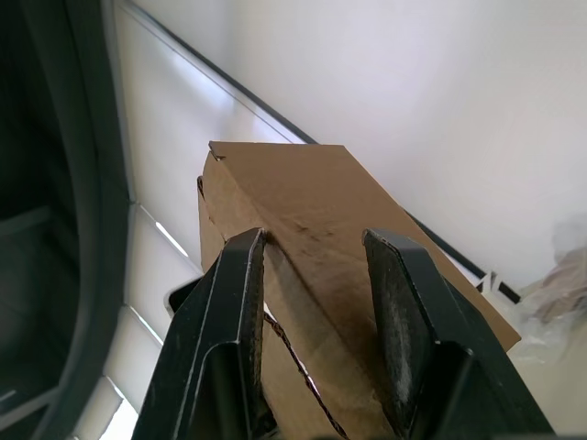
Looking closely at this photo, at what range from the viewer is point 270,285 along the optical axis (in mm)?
110

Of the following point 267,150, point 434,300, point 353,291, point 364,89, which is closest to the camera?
point 434,300

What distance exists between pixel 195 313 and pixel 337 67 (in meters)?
0.819

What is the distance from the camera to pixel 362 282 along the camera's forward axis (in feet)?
0.325

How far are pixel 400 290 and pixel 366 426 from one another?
0.033 m

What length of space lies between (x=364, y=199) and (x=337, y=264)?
0.041 meters

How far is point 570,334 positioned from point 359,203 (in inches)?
19.88

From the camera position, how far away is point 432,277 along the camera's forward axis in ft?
0.232

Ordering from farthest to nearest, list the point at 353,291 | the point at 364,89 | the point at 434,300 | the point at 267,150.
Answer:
the point at 364,89
the point at 267,150
the point at 353,291
the point at 434,300

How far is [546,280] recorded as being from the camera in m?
0.581

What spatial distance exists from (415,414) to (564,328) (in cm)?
54.8

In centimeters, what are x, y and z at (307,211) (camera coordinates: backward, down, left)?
(-11.4, -0.2, -0.4)

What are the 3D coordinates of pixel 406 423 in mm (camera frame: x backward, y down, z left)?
(-67, 39, -21)

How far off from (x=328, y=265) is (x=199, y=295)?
0.041 meters

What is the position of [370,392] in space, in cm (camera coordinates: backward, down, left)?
(-7.8, 3.8, -1.7)

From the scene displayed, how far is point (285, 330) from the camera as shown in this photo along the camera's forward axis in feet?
0.363

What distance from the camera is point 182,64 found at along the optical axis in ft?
3.697

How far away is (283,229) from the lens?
0.106 metres

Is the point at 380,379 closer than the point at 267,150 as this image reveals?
Yes

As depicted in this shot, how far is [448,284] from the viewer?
0.234ft

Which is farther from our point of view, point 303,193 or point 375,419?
point 303,193

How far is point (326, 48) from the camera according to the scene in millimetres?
794

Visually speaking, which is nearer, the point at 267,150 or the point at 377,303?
the point at 377,303
